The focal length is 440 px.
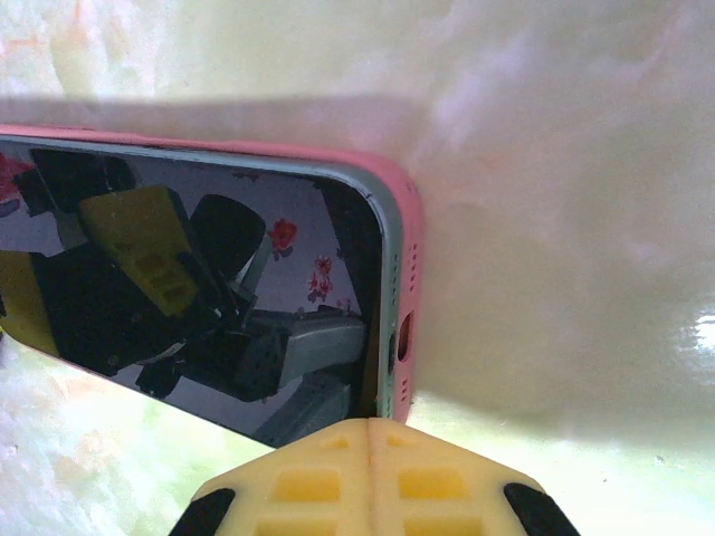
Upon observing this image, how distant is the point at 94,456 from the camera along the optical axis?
0.181m

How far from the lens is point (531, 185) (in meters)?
0.078

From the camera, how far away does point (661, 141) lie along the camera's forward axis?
0.223 feet

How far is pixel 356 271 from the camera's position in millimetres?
83

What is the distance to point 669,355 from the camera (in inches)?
3.10

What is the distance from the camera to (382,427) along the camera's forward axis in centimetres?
8.4

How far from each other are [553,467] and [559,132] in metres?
0.072

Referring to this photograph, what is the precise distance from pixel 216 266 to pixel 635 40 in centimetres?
9.0

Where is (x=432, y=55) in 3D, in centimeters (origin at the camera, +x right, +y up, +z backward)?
(1.3, 3.8, -7.7)

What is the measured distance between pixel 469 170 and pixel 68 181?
10.2 cm

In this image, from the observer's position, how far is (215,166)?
0.297ft

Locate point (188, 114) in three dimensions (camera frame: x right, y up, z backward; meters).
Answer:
(-0.041, 0.036, -0.102)

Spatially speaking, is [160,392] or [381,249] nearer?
[381,249]

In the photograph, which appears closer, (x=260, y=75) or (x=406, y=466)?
(x=406, y=466)

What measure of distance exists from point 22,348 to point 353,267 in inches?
6.51

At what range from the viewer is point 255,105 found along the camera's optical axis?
94 millimetres

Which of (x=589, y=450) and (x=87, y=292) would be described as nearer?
(x=589, y=450)

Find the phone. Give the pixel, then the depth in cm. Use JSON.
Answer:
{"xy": [189, 290], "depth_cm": 10.7}
